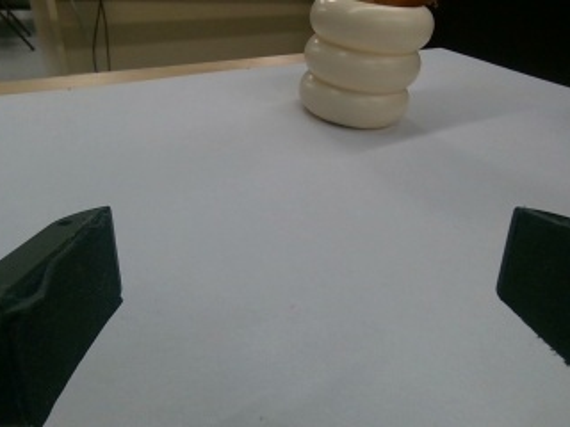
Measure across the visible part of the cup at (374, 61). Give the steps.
Real span ≈ 10.0 cm
Endpoints: (304, 52), (419, 68)
Span in the image = √((419 − 304)² + (68 − 52)²) = 116 px
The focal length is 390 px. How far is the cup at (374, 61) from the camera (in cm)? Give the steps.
Distance = focal length × real span / span in the image = 390 × 10.0 / 116 = 33.6 cm
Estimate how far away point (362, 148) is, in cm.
32.2
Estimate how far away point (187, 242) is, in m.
0.210
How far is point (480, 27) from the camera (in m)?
0.773
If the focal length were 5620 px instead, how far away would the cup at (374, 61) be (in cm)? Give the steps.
Distance = focal length × real span / span in the image = 5620 × 10.0 / 116 = 484.5 cm
